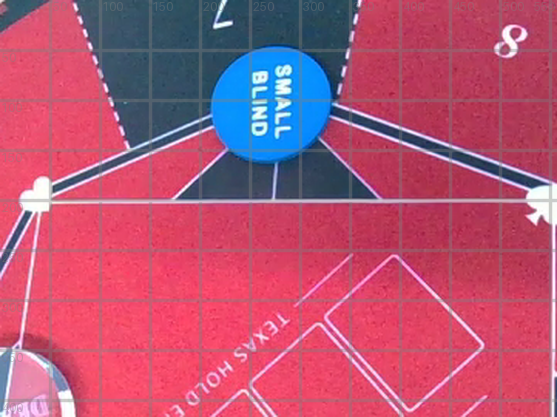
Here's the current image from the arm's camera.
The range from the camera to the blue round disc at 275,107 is 239 mm.
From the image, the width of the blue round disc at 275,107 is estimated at 48 mm.
